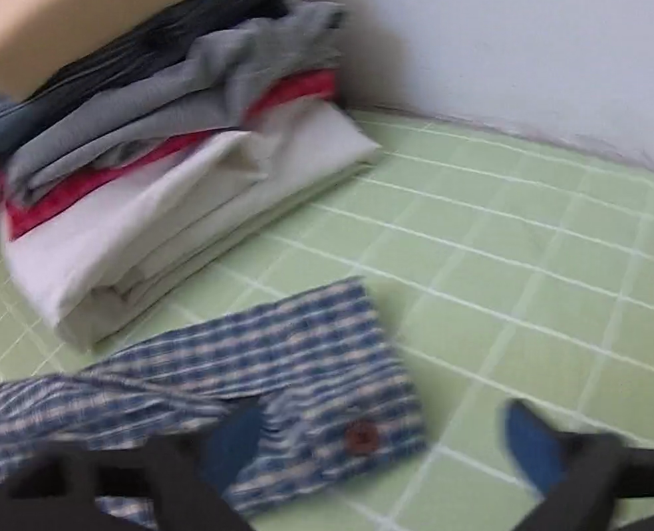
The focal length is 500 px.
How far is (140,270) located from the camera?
0.273 meters

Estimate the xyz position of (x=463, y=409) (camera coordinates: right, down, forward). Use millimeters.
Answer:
(56, 61, 196)

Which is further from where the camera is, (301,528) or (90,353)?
(90,353)

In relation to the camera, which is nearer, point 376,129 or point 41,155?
point 41,155

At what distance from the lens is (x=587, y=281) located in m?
0.231

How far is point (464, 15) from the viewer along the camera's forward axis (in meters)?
0.312

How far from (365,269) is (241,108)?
0.125 m

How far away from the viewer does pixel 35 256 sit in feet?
0.856

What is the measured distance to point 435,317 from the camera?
23.8cm

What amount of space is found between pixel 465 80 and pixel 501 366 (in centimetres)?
23.8

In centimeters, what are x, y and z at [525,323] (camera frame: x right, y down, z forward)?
(9.4, 2.8, 22.1)

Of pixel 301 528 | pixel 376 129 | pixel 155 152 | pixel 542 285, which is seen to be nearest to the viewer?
pixel 301 528

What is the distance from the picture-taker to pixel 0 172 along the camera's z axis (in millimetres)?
263

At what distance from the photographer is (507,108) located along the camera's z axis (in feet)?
1.129

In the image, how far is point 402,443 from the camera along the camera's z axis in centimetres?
18.2

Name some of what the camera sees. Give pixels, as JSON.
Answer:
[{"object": "buttoned cuff", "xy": [338, 388]}]

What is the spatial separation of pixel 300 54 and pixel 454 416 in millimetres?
244

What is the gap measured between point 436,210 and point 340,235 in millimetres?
61
